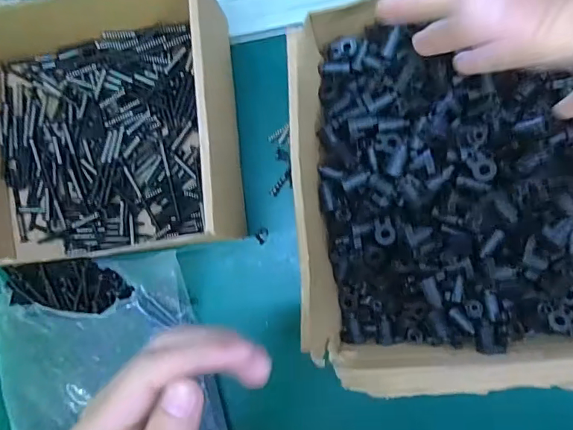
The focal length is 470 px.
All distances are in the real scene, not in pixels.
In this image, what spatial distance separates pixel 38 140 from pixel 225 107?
16.4 centimetres

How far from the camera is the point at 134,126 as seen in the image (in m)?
0.360

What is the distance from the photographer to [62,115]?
1.244 ft

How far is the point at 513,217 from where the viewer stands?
0.262m

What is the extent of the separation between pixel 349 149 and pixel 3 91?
29.6cm

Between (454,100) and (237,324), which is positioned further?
(237,324)

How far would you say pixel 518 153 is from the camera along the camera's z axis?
0.921 feet

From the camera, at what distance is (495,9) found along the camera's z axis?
0.420ft

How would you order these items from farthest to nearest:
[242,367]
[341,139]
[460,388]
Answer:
[341,139]
[460,388]
[242,367]

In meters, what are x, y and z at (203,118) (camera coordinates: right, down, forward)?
(-0.051, -0.059, 0.289)

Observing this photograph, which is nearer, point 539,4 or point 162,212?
point 539,4

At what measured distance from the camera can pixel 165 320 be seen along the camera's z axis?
0.335m

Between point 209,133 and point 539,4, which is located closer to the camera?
point 539,4

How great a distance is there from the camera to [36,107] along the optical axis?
38.7 cm

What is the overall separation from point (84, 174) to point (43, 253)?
0.233 ft

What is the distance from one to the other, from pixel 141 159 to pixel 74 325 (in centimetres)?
12.9

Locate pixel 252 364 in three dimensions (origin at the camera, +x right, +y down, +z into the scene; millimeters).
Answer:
(-14, 61, 188)

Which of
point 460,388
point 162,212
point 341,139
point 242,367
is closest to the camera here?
point 242,367

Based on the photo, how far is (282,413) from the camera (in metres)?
0.357

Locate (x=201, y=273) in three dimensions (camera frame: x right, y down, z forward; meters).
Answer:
(-0.064, 0.044, 0.353)

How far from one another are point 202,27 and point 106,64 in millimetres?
105

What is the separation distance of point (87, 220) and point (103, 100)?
0.093 m

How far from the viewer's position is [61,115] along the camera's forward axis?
0.380 m
